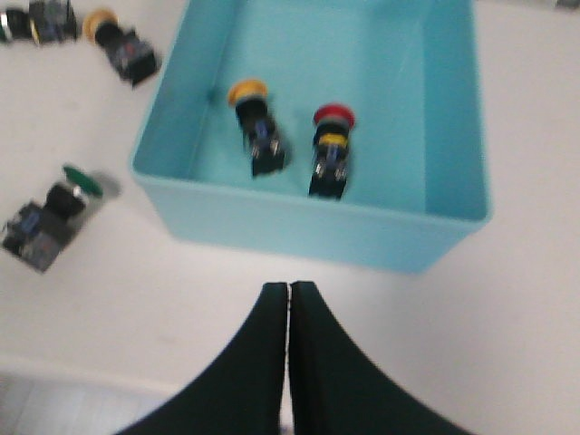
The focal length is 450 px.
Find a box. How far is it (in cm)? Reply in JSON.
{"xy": [393, 59], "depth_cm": 50.2}
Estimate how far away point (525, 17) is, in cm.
54.8
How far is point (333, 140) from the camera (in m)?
0.394
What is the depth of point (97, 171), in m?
0.414
